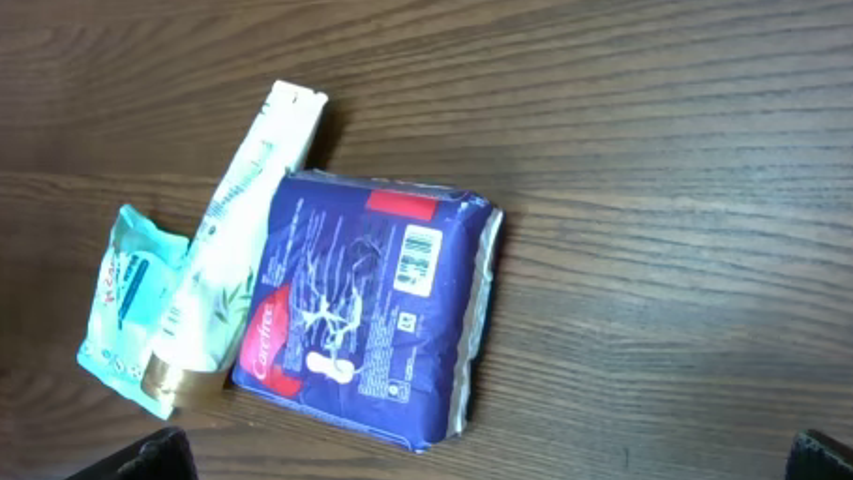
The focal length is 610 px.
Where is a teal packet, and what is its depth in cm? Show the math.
Position in the image: (143, 257)
Edge pixels: (123, 394), (141, 215)
Apparent size = sqrt((141 - 123)**2 + (394 - 215)**2) = 180 px
True size ~ 12.8 cm
Distance = focal length * true size / apparent size = 610 * 12.8 / 180 = 43.4 cm
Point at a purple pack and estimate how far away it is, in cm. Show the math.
Position in the image: (372, 287)
Edge pixels: (343, 425), (391, 182)
Apparent size = sqrt((391 - 343)**2 + (425 - 182)**2) = 248 px
True size ~ 12.5 cm
Distance = focal length * true size / apparent size = 610 * 12.5 / 248 = 30.7 cm
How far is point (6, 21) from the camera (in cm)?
53.3
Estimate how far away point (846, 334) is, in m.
0.278
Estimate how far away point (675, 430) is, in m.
0.302
